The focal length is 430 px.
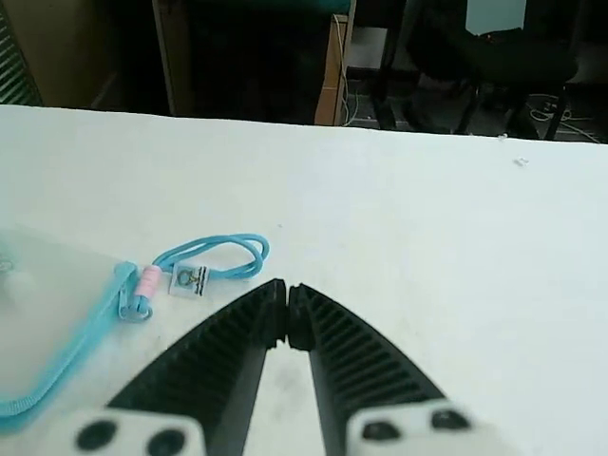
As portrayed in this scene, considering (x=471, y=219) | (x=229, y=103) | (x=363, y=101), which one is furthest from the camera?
(x=363, y=101)

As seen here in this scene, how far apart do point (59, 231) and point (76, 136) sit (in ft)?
0.545

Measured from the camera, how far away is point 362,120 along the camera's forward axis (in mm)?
2252

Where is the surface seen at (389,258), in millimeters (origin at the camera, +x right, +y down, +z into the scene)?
(71, 29, 404)

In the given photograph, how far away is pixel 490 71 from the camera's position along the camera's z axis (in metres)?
1.762

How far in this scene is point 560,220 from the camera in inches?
18.44

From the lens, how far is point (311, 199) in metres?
0.456

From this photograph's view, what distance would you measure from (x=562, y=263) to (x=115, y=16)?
189.2cm

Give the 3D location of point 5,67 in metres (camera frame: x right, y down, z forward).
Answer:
(-0.763, -0.397, 1.050)

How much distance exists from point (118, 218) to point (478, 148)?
440 millimetres

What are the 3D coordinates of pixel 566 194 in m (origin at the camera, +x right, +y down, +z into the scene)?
(0.297, -0.040, 0.505)

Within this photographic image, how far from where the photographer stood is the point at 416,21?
2163 mm

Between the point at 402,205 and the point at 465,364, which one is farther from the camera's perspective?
the point at 402,205

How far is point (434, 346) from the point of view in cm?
34.0

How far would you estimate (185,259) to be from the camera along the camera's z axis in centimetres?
37.7

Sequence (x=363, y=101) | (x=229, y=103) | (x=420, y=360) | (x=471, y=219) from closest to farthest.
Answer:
1. (x=420, y=360)
2. (x=471, y=219)
3. (x=229, y=103)
4. (x=363, y=101)

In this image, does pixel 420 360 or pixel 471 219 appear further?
pixel 471 219

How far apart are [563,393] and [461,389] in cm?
7.9

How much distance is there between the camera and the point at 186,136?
52.4cm

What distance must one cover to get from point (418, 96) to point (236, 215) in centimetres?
227.7

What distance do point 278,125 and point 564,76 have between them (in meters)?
1.831

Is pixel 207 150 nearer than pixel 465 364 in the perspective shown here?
No

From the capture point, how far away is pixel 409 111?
2347mm
